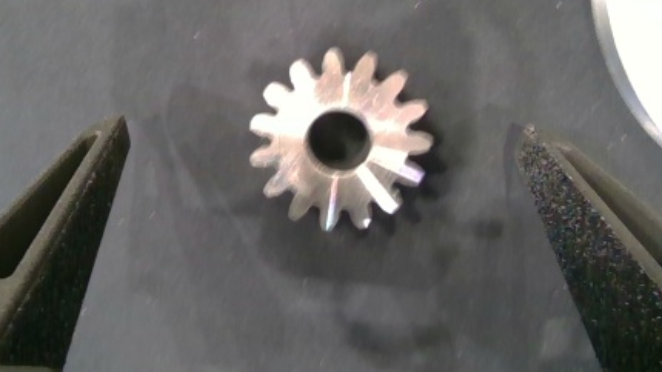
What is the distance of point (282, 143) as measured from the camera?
11.8 centimetres

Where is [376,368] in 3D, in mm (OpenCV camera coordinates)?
(13, 56, 159)

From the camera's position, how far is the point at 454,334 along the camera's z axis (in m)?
0.156

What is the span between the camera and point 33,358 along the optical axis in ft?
0.242

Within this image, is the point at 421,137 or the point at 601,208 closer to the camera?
the point at 601,208

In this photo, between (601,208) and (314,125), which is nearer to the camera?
(601,208)

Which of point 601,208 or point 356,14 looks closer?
point 601,208

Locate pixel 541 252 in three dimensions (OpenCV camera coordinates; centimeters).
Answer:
(5.9, 1.9, 15.0)

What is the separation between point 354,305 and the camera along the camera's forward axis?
15.4 centimetres

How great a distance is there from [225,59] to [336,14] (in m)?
0.033

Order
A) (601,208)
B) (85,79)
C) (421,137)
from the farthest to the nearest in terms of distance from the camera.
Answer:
(85,79) > (421,137) > (601,208)

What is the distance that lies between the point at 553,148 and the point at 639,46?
0.140 ft

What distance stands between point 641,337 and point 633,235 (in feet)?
0.054

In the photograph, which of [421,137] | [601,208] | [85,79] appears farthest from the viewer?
[85,79]

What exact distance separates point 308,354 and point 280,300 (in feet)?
0.064

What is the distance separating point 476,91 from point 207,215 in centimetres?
8.5

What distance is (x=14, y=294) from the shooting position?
69mm

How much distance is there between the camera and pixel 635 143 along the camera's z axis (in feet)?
0.470

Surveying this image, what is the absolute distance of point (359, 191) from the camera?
120 millimetres

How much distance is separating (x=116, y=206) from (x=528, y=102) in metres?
0.122

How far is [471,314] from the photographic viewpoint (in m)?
0.155

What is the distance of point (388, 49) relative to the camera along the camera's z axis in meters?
0.137

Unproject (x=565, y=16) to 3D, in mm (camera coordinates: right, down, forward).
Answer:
(62, -45, 136)
